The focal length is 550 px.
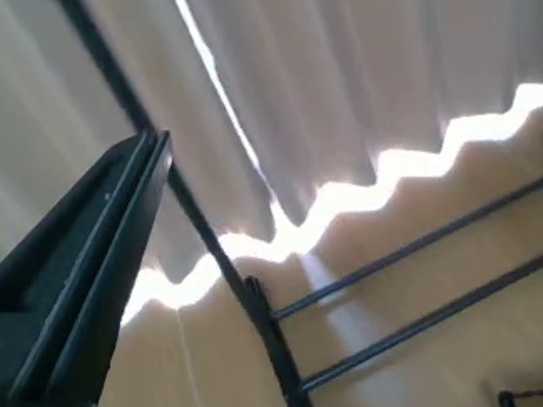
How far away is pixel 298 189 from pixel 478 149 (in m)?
0.433

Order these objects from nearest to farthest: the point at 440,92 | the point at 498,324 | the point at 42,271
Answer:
the point at 42,271
the point at 498,324
the point at 440,92

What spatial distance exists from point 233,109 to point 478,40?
0.532 meters

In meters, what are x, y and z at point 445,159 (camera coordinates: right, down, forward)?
(0.401, -0.104, 1.222)

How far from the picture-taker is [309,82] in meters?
1.016

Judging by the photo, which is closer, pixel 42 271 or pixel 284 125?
pixel 42 271

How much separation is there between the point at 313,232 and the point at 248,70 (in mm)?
413

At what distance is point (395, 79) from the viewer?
3.509 feet

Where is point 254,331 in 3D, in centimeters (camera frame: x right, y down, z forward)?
(-3.1, 24.9, 109.8)

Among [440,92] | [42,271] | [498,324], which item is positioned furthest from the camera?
[440,92]

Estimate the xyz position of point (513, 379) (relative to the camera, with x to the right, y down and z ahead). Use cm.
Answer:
(39.6, 28.8, 87.4)

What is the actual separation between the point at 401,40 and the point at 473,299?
0.505 meters

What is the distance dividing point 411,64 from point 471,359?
1.849 ft

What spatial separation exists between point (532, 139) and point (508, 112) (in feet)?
0.286

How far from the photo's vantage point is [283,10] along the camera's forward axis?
0.912 metres

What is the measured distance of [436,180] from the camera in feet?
3.920

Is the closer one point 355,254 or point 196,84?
point 196,84

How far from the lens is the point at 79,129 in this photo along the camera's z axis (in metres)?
0.924

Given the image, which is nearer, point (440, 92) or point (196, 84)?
point (196, 84)

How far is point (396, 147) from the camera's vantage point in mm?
1204

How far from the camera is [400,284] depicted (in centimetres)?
106.2

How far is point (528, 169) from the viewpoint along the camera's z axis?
113.2 cm

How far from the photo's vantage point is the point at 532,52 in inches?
45.19
